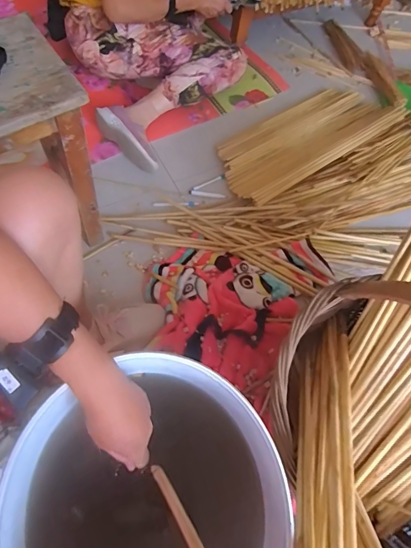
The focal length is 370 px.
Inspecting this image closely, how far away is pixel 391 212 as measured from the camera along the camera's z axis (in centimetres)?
99.1

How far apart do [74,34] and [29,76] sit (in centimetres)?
58.5

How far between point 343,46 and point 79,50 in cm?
94.0

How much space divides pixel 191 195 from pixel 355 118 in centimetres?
59.0

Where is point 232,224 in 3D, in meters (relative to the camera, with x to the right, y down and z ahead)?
(0.065, -0.129, 0.918)

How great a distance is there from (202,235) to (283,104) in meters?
0.571

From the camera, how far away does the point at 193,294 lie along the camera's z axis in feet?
2.659

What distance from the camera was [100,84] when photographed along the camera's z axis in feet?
3.655

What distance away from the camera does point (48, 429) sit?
1.465 feet

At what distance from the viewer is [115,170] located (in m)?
0.981

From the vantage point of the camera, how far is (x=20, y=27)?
52.5 centimetres

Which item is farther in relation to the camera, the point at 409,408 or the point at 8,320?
the point at 409,408

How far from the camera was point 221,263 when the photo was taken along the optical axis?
0.883 metres

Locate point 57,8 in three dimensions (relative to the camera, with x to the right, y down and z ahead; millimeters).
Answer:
(-456, -818, 988)

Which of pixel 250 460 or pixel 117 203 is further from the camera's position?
pixel 117 203

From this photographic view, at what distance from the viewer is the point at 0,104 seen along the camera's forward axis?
1.508ft

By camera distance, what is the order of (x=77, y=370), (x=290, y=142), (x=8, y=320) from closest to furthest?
(x=8, y=320)
(x=77, y=370)
(x=290, y=142)

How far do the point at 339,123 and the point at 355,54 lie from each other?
0.376 metres

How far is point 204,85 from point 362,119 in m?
0.496

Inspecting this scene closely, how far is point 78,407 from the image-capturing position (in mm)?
485

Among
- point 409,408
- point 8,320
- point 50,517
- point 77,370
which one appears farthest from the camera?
point 409,408

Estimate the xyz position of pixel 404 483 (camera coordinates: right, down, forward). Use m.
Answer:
(0.271, 0.282, 0.588)
